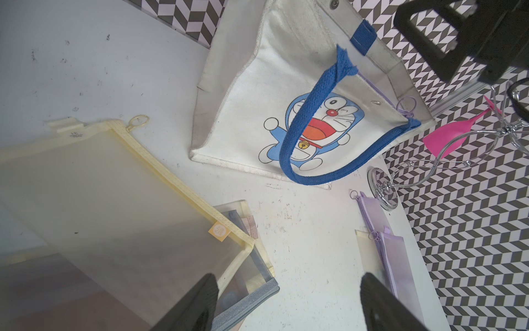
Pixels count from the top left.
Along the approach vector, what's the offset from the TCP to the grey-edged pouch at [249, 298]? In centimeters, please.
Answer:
6.9 cm
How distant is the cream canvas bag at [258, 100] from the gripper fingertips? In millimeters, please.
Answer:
196 mm
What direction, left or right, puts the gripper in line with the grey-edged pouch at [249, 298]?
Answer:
left
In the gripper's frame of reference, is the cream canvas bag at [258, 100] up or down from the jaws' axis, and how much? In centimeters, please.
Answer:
up: 5.8 cm
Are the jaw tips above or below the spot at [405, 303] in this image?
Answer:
above
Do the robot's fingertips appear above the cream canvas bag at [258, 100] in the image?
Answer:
no
